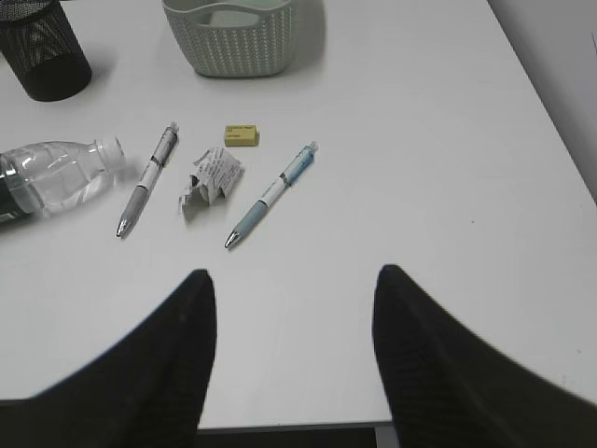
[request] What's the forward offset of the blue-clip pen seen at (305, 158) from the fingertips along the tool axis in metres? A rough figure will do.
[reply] 0.33m.
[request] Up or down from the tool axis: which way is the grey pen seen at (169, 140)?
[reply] Down.
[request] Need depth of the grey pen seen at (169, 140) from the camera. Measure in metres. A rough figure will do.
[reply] 0.47m.
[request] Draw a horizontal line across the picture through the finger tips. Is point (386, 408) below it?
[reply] Yes.
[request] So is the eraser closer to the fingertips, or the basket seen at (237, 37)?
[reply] The eraser.
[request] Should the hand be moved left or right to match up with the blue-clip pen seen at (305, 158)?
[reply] Right.
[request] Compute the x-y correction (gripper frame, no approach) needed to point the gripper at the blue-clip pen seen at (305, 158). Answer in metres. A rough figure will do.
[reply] 0.02m right / 0.07m down.
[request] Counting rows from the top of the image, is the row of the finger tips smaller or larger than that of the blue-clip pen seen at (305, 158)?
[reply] Larger.
